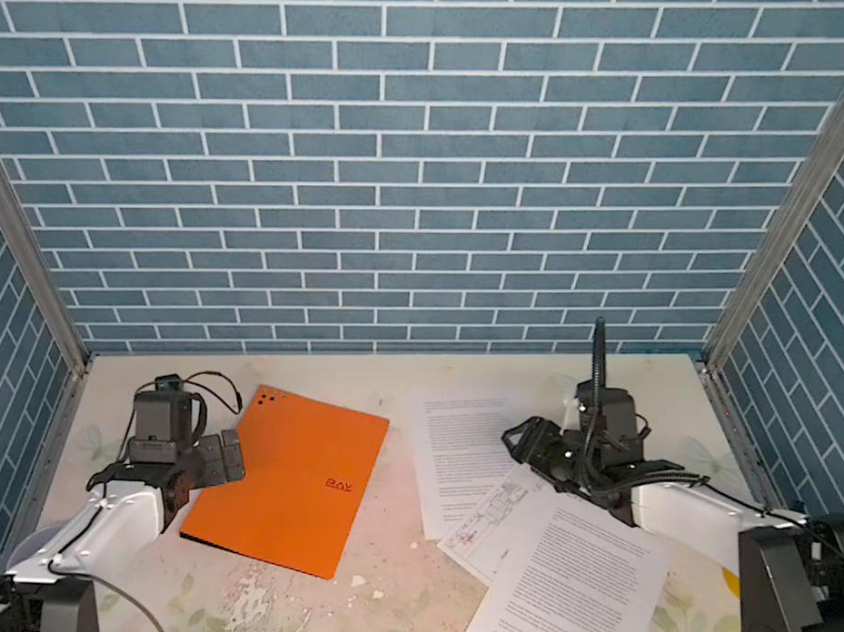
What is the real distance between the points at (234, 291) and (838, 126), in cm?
93.6
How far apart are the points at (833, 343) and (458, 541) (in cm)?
61.4
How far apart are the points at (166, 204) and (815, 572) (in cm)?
95.0
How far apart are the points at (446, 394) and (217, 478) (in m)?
0.496
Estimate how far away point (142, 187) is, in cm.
102.2
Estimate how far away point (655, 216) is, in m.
1.057
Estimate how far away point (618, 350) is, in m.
1.290
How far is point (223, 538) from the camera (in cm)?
98.5
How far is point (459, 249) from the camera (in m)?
1.101
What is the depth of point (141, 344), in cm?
126.9
